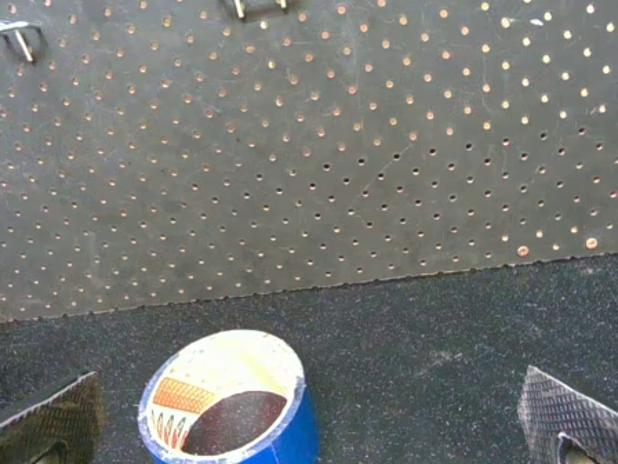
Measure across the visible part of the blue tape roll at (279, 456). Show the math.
Physical span: about 8.8 cm
Edges: (140, 406), (312, 406)
Span in the image = 312 - 140 = 172 px
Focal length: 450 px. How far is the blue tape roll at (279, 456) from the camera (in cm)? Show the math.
Distance from the camera = focal length * physical span / span in the image = 450 * 8.8 / 172 = 23.0 cm
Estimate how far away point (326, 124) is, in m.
0.317
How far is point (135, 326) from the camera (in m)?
0.381
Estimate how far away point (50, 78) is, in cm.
31.8
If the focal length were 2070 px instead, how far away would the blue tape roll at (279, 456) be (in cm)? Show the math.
Distance from the camera = focal length * physical span / span in the image = 2070 * 8.8 / 172 = 105.9 cm
